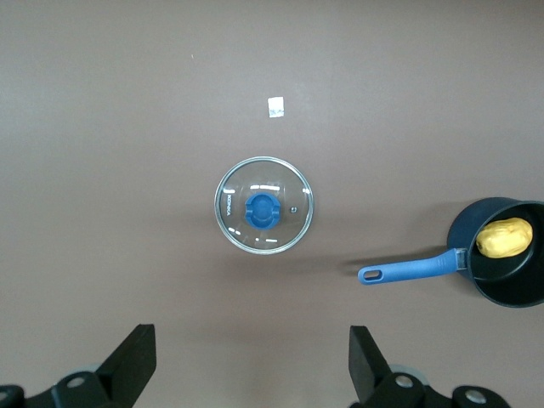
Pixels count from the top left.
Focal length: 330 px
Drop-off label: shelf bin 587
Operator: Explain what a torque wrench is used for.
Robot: A torque wrench is used to tighten a bolt or nut to a specific torque.
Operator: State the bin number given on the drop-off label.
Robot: The drop-off label gives bin number 587.
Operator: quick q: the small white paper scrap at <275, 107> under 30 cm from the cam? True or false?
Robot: False
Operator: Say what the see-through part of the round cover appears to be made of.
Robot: It appears to be made of clear glass.
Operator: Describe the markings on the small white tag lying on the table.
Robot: Faint, unreadable grey marks
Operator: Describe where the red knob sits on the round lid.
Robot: The knob is blue, at the lid's center.
